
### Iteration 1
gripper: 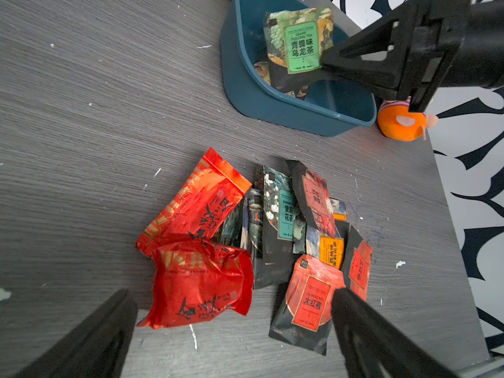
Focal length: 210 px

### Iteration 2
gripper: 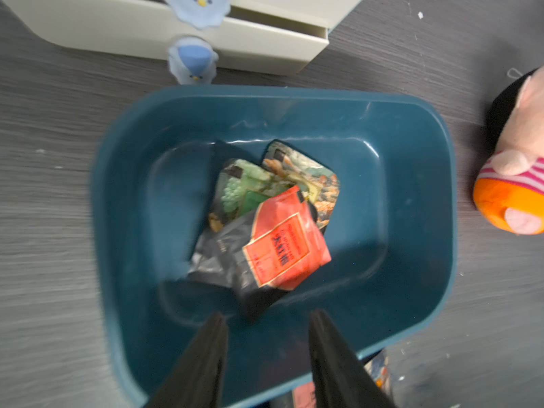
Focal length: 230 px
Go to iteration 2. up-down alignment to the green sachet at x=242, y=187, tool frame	up by 2 cm

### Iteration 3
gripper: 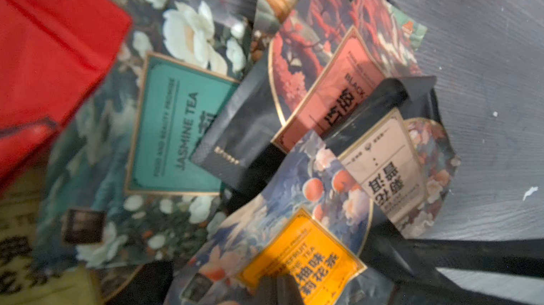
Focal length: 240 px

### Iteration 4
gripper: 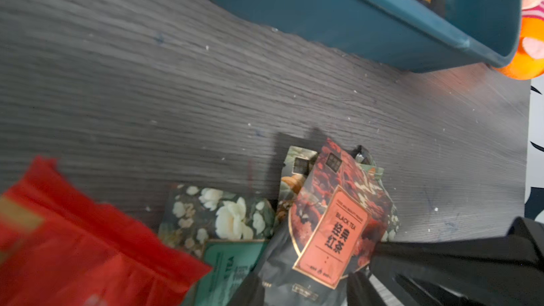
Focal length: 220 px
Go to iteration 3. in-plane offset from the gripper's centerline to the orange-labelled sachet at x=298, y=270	right by 1 cm, up by 2 cm
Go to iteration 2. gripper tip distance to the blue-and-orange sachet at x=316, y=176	13 cm
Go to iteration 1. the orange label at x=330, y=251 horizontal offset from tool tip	right by 12 cm
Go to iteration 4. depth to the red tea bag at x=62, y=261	6 cm
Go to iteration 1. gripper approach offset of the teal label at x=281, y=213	12 cm
